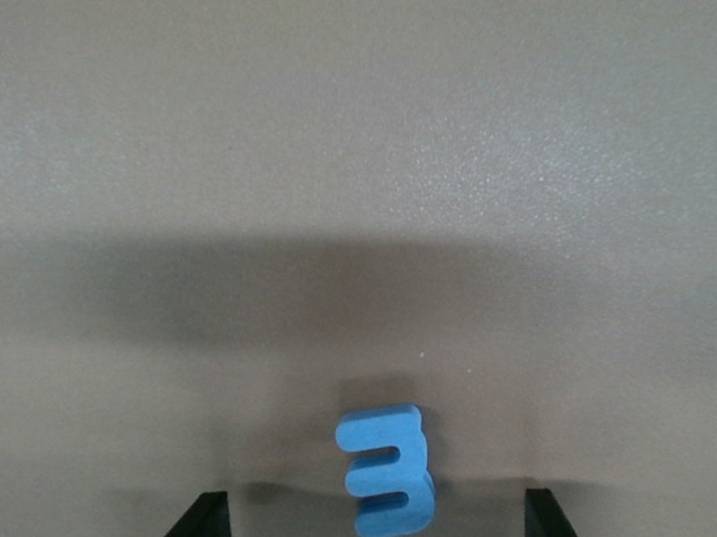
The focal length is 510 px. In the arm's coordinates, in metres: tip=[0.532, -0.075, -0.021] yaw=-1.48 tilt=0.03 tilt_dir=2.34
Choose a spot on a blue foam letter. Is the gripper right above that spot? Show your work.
Blue foam letter: pixel (391, 483)
Going straight down, the gripper lands at: (377, 500)
Error right in the picture: about 0.006 m
Error up in the picture: about 0.017 m
Picture right, in the arm's axes = (cos(yaw), sin(yaw)) = (cos(-1.48), sin(-1.48)) = (0.091, -0.996)
Picture up, in the arm's axes = (-sin(yaw), cos(yaw)) = (0.996, 0.091)
Move = error right * picture right + error up * picture up = 0.006 * (0.091, -0.996) + 0.017 * (0.996, 0.091) = (0.017, -0.004) m
Target = tip + move = (0.532, -0.075) + (0.017, -0.004) = (0.549, -0.079) m
Distance to move = sqrt(0.017^2 + (-0.004)^2) = 0.017 m
Lined up (within 0.02 m)? 0.017 < 0.02, so yes
